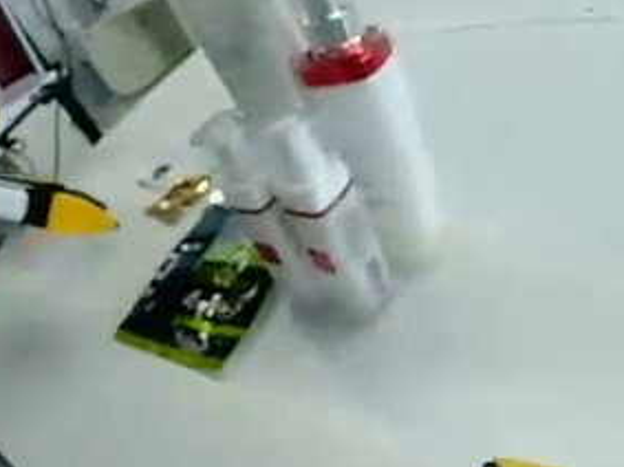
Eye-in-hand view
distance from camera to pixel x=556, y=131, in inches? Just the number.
11.9
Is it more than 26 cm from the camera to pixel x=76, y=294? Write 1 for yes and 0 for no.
1
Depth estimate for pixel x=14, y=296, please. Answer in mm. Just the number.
431
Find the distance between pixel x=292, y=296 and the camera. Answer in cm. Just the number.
26.1
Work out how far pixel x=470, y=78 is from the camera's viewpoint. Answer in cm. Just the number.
39.7
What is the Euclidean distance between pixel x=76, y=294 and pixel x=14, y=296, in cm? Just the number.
12.0
